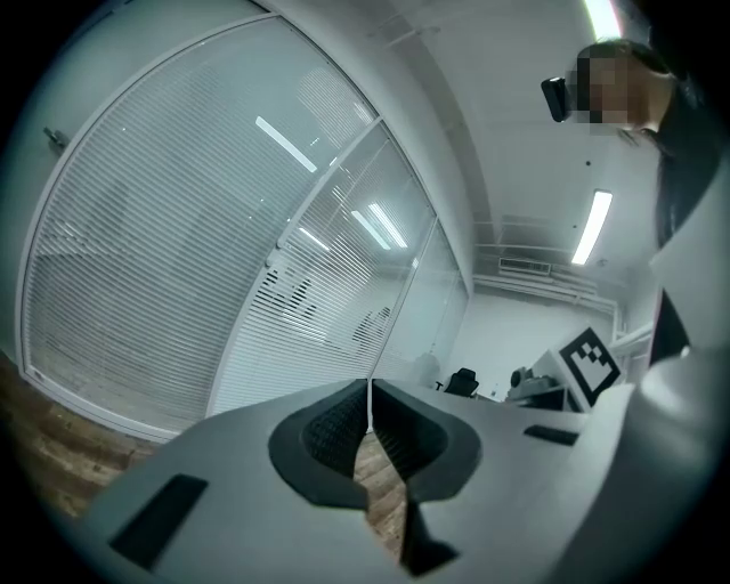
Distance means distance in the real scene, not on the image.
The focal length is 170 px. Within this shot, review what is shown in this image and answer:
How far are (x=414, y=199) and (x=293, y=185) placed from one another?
4.605ft

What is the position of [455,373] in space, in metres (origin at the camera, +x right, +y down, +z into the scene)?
(2.025, 1.858, 3.438)

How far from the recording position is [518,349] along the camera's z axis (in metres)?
2.928

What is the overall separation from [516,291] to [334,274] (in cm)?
447.2

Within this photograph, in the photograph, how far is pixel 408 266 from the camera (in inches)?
74.58

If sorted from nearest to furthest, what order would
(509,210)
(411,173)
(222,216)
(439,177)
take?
(222,216) < (411,173) < (439,177) < (509,210)

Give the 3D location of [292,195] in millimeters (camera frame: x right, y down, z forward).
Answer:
(-457, -598, 939)

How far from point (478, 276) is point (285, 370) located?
14.421ft

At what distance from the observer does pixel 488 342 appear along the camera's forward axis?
3358 millimetres

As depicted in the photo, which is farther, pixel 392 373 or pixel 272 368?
pixel 392 373

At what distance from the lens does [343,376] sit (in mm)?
1441

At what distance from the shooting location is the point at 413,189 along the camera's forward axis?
1.774 metres

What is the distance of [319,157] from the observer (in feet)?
3.275

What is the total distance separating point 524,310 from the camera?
10.411 ft

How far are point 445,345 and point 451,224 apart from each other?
2283 millimetres

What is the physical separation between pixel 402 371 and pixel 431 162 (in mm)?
2853

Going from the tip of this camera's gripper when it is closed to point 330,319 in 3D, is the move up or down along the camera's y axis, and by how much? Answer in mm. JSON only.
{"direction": "down", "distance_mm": 158}

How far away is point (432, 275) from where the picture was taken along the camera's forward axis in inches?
91.58

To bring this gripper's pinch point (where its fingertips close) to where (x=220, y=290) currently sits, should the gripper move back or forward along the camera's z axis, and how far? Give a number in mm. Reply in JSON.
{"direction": "forward", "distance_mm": 643}

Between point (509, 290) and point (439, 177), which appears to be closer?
point (439, 177)

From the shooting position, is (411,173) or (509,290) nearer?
(411,173)

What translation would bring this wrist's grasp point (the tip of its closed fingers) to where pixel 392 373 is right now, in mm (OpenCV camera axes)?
(320, 957, 1884)

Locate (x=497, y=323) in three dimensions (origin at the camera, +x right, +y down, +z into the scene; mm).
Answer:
(3069, 737, 3420)

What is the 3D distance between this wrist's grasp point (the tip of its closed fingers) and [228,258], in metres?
1.011

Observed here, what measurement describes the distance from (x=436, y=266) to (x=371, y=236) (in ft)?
4.438

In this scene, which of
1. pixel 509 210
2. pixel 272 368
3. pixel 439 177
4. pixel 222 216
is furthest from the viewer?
pixel 509 210

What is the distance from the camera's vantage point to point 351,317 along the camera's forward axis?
55.80 inches
